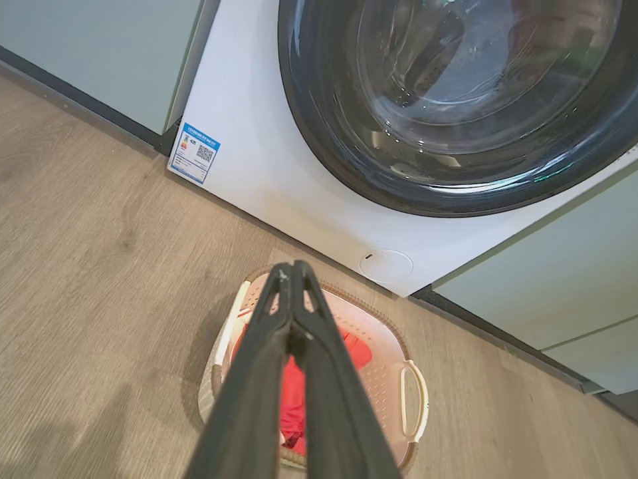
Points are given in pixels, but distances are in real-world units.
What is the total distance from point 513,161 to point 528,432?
731 mm

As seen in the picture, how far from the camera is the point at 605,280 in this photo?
2.215 ft

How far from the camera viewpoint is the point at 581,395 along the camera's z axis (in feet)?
3.503

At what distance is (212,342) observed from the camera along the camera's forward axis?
19.95 inches

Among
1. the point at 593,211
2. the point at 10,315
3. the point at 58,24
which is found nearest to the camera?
the point at 10,315

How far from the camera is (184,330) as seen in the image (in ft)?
1.613

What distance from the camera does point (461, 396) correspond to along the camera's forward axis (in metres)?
0.761

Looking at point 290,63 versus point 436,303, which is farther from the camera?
point 436,303

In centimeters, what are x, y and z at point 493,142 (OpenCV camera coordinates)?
(24.8, -13.9, 47.1)

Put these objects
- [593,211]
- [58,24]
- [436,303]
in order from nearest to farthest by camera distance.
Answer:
[58,24] → [593,211] → [436,303]

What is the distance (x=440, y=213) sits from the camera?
530 mm

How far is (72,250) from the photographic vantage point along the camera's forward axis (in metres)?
0.463

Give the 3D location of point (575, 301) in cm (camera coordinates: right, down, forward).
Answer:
(56.4, 13.5, 73.5)

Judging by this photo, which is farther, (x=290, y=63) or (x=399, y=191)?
(x=399, y=191)

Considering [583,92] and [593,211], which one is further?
[593,211]

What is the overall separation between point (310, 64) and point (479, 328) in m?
0.863

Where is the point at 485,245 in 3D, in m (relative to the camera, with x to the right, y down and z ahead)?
(0.311, 0.012, 0.626)

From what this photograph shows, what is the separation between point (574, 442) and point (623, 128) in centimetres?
91.9

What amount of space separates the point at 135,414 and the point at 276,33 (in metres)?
0.519

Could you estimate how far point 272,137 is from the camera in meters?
0.519

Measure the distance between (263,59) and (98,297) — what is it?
0.409 meters

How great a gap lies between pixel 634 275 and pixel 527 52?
53.9cm

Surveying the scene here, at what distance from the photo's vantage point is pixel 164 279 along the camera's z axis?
51.8 cm
